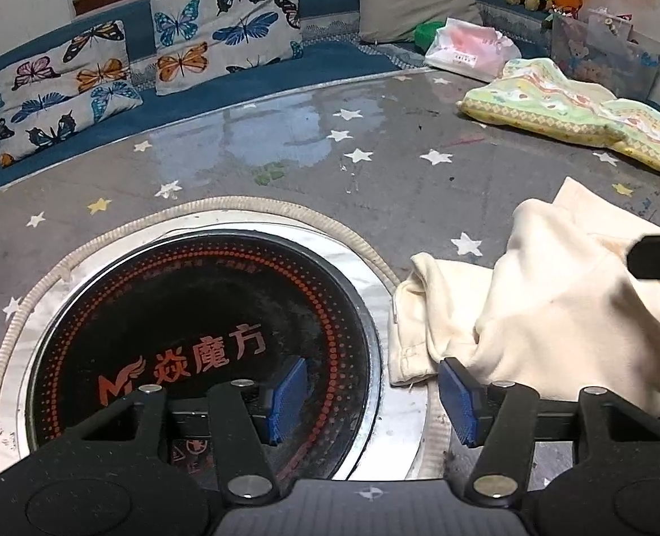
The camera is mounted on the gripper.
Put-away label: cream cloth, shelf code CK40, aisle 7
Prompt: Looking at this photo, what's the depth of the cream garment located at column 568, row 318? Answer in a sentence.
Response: It's roughly 7.5 in from the lens.

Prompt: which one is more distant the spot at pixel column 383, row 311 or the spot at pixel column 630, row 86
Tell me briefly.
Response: The spot at pixel column 630, row 86.

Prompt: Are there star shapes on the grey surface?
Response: Yes, there are.

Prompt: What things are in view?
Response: In view are a gripper, a round black cooktop, cream fabric, a star-patterned surface, butterfly-print cushions, a patterned yellow-green cloth item, a pink and white plastic bag and a clear bin.

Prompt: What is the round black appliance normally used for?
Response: Heating or cooking food

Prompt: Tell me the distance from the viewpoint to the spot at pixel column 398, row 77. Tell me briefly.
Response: Somewhere near 20.8 in.

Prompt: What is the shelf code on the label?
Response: The shelf code is CK40.

